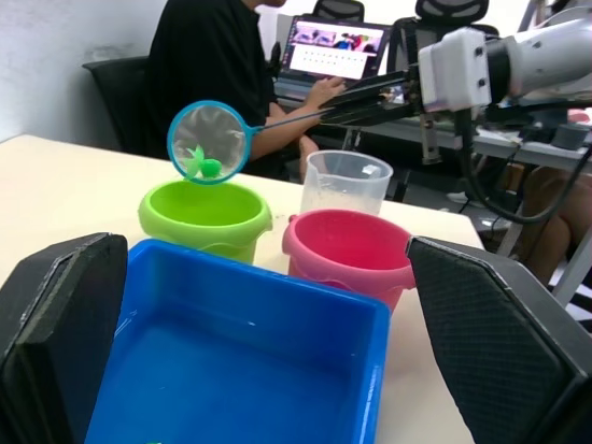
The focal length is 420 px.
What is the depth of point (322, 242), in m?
0.395
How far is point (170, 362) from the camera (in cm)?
30.1
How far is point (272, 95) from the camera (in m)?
1.033
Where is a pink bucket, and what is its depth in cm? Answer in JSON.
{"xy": [347, 249], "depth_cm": 39.9}
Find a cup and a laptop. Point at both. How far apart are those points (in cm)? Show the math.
Cup: pixel (344, 180), depth ≈ 40.6 cm
Laptop: pixel (347, 48), depth ≈ 134.5 cm
Offset in the image plane ≈ 64.2 cm
Depth offset = 134.5 − 40.6 = 93.9 cm
Distance = √(offset in the image plane² + depth offset²) = √(64.2² + 93.9²) = 113.7 cm
